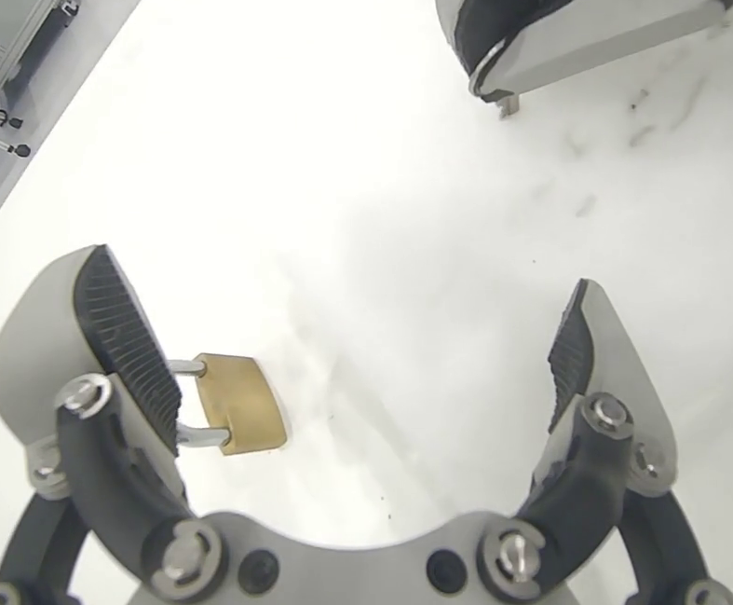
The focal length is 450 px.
Between the spot at (579,240) and the spot at (315,358), the more distant from the lens is the spot at (315,358).
The spot at (30,29) is more remote from the camera than the spot at (447,71) by 2135 mm.
The spot at (128,130) sits 325 mm from the camera.
